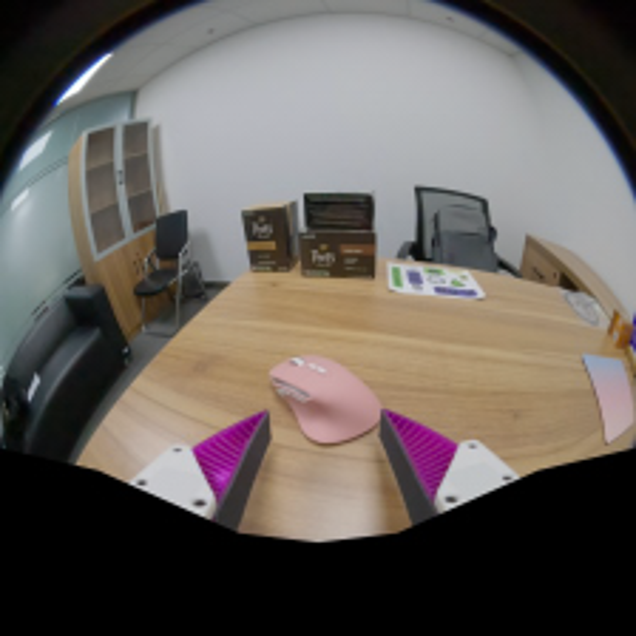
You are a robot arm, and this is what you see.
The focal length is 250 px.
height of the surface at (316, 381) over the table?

1.7 inches.

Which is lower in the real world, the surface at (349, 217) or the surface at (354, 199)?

The surface at (349, 217).

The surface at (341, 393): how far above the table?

1.3 inches.

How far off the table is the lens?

8.5 inches.

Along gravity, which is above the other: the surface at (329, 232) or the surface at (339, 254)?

The surface at (329, 232).

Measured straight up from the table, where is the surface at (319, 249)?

2.4 inches.

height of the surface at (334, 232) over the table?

3.8 inches.

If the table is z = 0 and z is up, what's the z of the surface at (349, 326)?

0.0 inches.

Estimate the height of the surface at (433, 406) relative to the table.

0.0 inches.

